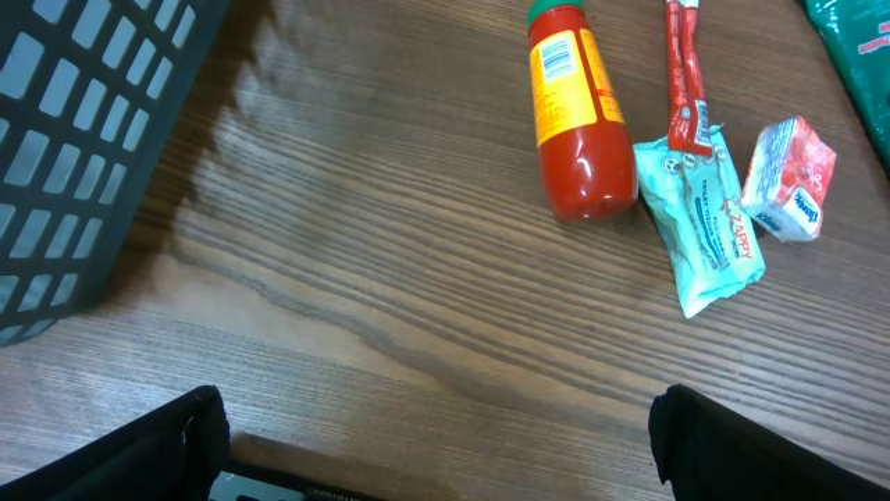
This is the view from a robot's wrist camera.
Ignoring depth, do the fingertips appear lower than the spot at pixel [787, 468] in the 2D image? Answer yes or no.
No.
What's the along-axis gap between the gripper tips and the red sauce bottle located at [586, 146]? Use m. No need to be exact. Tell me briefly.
Approx. 0.21 m.
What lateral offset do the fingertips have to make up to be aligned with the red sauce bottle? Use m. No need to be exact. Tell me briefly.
From here, 0.09 m right.
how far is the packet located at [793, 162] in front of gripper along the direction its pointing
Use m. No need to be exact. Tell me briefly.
0.23 m forward.
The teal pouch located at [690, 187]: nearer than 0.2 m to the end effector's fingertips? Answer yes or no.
no
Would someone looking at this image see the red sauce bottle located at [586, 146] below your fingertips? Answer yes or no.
No.
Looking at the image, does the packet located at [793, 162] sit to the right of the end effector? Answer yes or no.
yes
